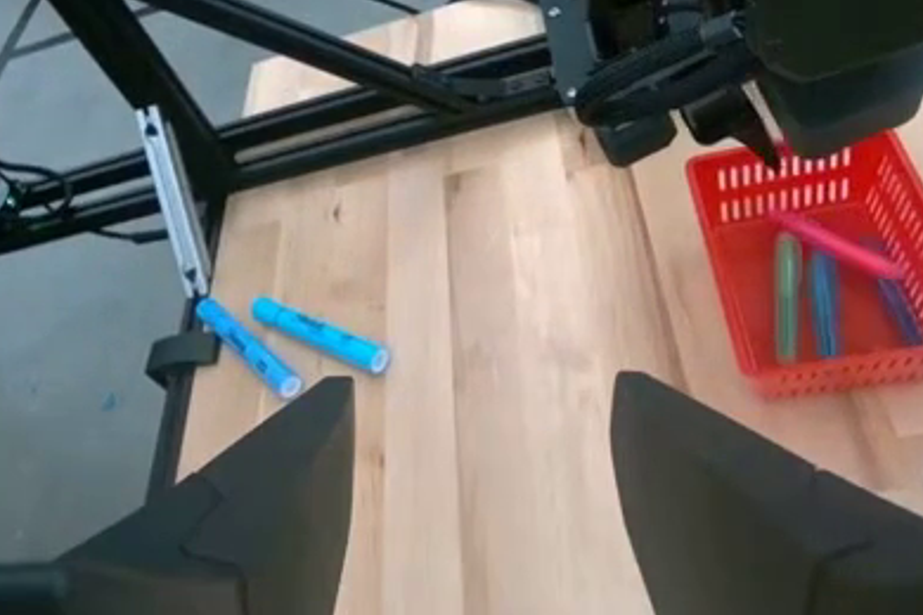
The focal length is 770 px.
**Question:** Is the pink marker located at 815,235 sitting left or right of the fingertips?
[a] right [b] left
**Answer:** [a]

**Question:** Distance from the jaw tips to the pink marker located at 815,235 along the approach axis?
[a] 5.4 inches [b] 13.1 inches [c] 3.5 inches [d] 8.4 inches
**Answer:** [b]

